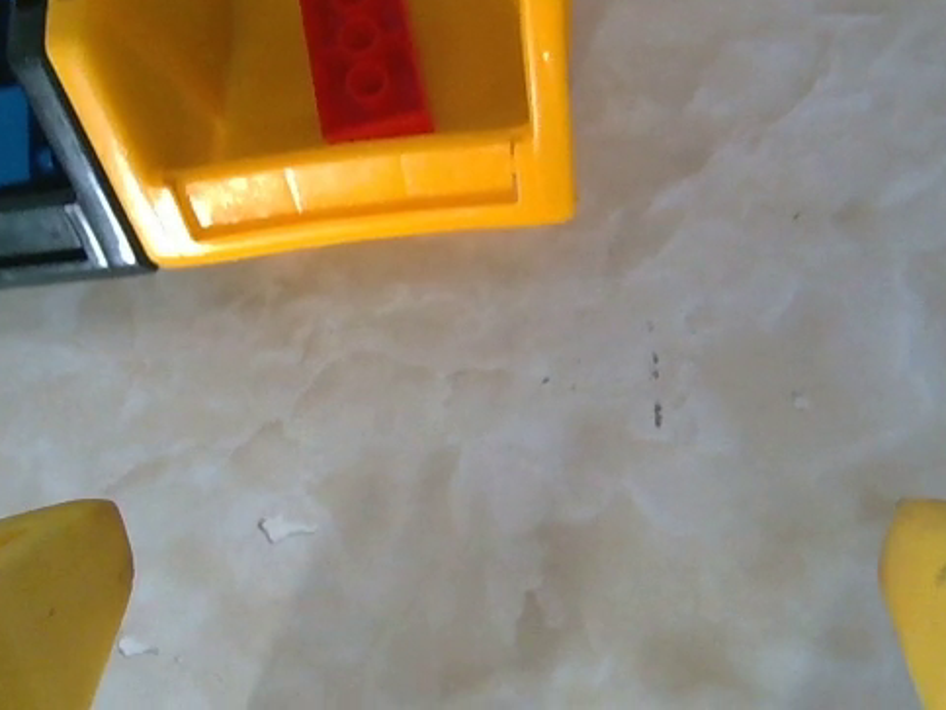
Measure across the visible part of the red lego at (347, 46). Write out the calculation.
Physical size ≈ 3.2 cm
Endpoints: (310, 55), (411, 33)
Apparent size = √((411 − 310)² + (55 − 33)²) = 103 px
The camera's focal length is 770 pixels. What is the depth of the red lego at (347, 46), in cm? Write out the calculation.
Distance from the camera = focal length × physical size / apparent size = 770 × 3.2 / 103 = 23.9 cm
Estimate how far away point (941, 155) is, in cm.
23.3
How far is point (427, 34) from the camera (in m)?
0.257
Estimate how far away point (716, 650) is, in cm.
20.2
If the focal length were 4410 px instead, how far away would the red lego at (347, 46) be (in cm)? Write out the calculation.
Distance from the camera = focal length × physical size / apparent size = 4410 × 3.2 / 103 = 137.0 cm
